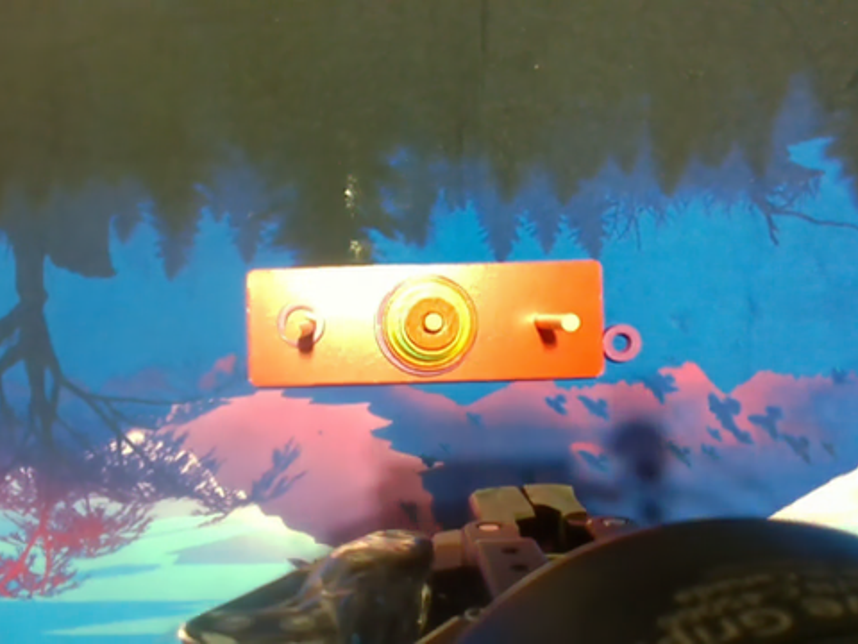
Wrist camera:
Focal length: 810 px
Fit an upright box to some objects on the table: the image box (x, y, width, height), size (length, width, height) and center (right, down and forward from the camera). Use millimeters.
orange board with pegs: [247, 261, 359, 127]; [178, 60, 63]; [0, 1, 384] mm

